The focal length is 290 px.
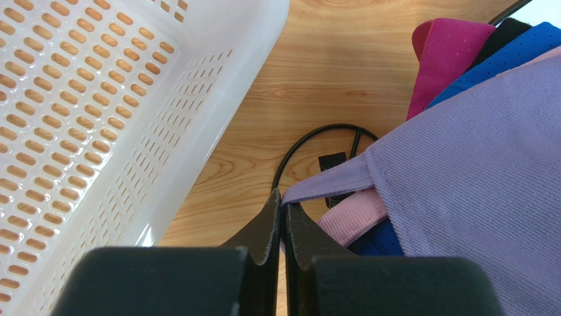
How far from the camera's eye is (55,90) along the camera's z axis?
18.7 cm

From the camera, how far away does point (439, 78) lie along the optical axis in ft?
0.53

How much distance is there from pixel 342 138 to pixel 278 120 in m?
0.07

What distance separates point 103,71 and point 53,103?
37mm

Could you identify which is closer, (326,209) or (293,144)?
(293,144)

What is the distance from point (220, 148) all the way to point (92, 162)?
3.57 inches

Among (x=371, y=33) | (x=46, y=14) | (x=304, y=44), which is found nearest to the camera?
(x=46, y=14)

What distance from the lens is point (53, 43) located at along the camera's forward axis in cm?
18.5

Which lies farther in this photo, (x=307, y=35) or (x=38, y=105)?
(x=307, y=35)

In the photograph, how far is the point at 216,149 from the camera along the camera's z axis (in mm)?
235

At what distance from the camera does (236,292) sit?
0.104 ft

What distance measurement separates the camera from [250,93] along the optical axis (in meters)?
0.24

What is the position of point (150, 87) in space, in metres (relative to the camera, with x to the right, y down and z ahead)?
(-0.099, -0.054, 0.208)

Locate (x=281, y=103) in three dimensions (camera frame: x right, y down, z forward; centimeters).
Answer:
(-0.3, -5.0, 25.2)

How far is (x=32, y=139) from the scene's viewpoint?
0.604 ft

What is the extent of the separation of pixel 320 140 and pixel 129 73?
16.5 centimetres

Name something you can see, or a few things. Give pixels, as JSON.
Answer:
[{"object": "lavender hat", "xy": [474, 164]}]

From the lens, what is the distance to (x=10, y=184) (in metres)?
0.18
